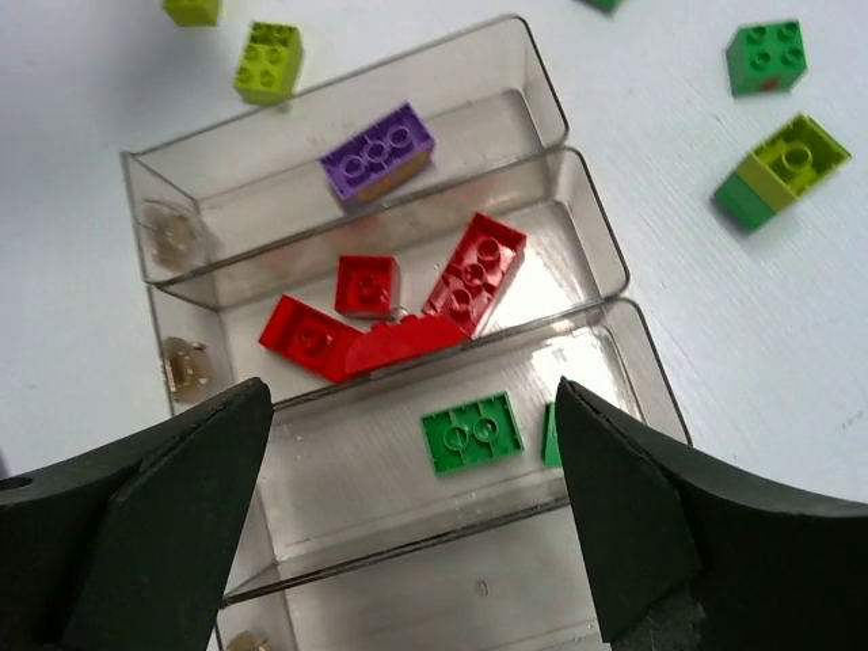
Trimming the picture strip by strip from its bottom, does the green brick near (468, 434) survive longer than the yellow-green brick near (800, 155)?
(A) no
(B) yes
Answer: (A) no
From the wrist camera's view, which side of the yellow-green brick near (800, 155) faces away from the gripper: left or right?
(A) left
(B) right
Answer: (B) right
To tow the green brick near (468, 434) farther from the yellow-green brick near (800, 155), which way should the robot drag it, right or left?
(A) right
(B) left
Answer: (B) left
